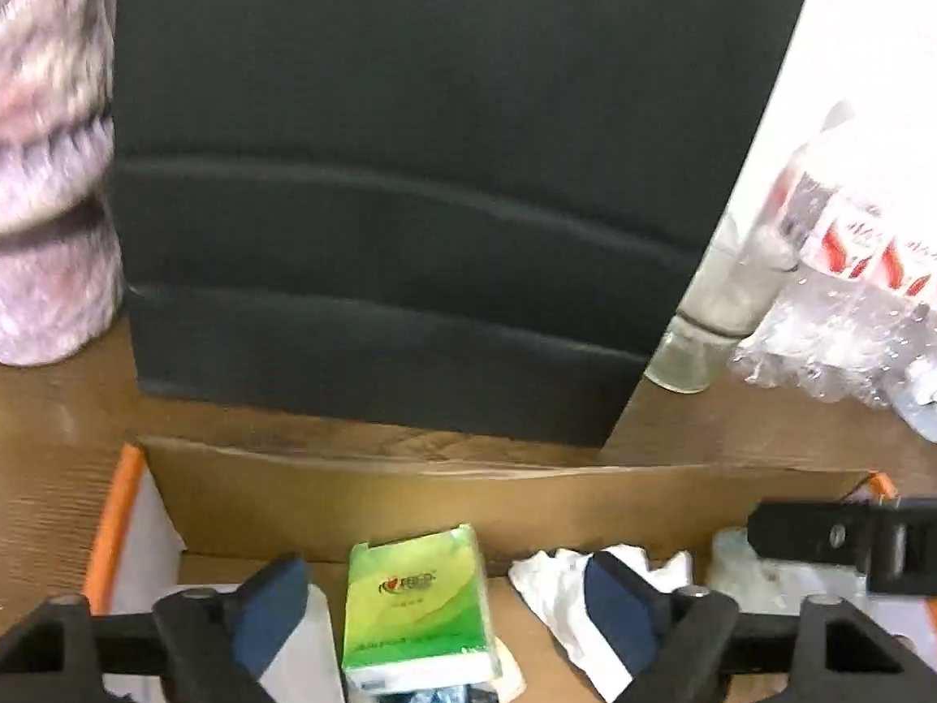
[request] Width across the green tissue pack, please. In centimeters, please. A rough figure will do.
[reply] 5
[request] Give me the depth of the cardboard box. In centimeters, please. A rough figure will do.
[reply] 22
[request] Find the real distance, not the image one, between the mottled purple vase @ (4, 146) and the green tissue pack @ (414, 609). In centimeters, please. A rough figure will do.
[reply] 25
